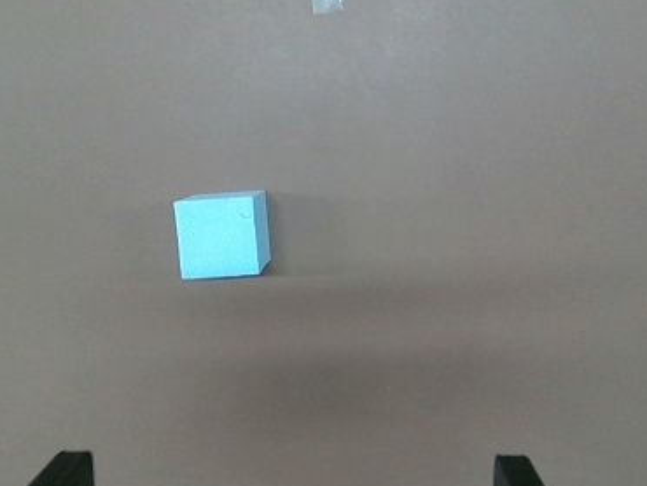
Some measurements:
jaw alignment to the blue block at (219,226) - 3.2 inches left and 0.8 inches up
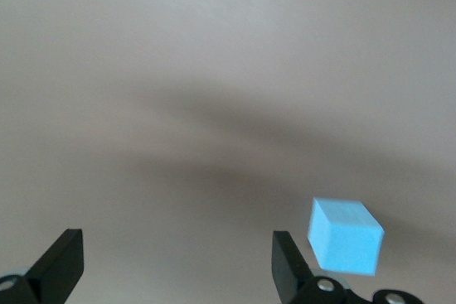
jaw alignment to the blue block at (344,236) - 6.8 inches right and 3.5 inches down
